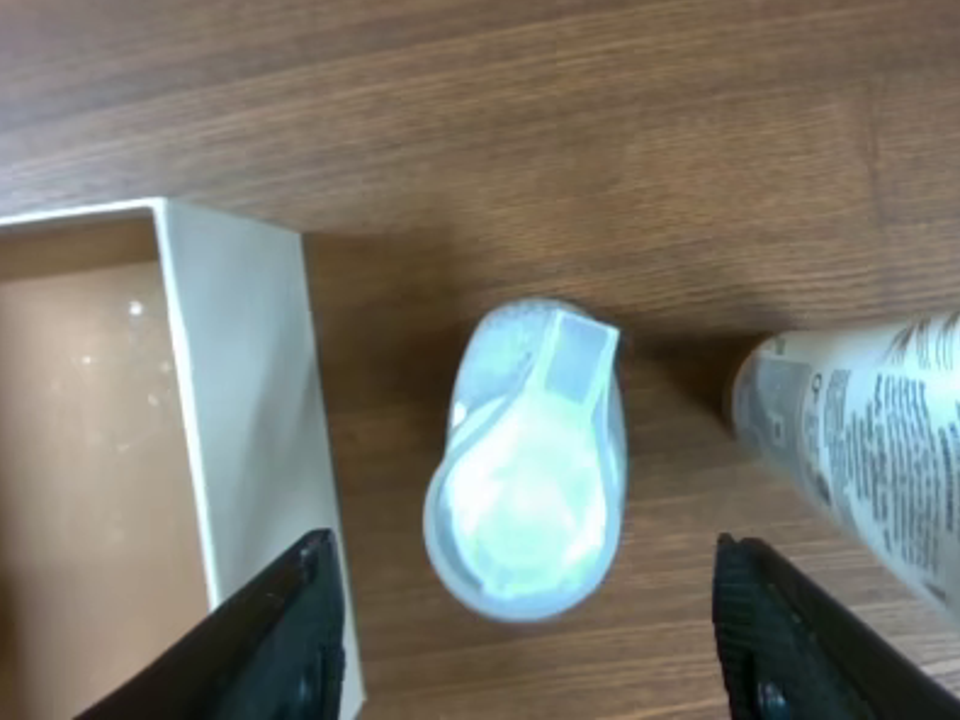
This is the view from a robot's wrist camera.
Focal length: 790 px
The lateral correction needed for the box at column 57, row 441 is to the left.
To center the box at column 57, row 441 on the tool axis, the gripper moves 7.7 inches to the left and 4.6 inches down.
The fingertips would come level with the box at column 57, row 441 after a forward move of 7.2 inches.
